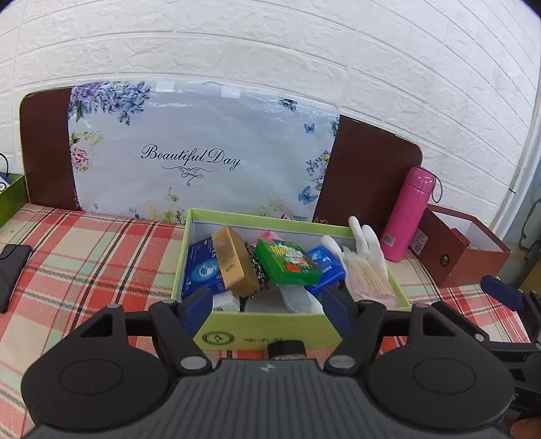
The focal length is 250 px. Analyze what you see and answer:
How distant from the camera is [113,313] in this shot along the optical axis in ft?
0.26

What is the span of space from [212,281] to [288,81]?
33.1 cm

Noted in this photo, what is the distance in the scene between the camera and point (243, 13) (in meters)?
0.29

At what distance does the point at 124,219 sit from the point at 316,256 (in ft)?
1.19

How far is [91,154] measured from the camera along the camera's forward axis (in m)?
0.36

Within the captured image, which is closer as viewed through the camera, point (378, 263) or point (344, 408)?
point (344, 408)

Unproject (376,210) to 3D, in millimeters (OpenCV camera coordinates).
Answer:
(235, -37, 501)

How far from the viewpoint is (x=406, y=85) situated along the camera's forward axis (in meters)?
0.37

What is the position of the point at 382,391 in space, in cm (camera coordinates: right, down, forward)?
(2.7, 3.9, 4.6)

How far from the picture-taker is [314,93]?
38.1 centimetres

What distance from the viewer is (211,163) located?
16.13 inches

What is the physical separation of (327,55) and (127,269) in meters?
0.47

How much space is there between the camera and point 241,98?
1.166 ft

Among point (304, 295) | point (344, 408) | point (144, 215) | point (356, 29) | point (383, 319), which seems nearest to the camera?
point (344, 408)

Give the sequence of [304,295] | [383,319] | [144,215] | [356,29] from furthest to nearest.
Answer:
[144,215]
[356,29]
[304,295]
[383,319]

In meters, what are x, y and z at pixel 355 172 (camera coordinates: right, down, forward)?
(0.168, -0.106, 0.448)

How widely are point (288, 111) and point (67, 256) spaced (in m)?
0.43

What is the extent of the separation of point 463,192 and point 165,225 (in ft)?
2.42

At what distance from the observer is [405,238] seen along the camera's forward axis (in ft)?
1.49

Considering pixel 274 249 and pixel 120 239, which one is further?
pixel 120 239

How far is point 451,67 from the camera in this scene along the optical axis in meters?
0.34

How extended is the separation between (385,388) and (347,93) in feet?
1.48

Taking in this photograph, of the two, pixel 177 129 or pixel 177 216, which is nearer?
pixel 177 129
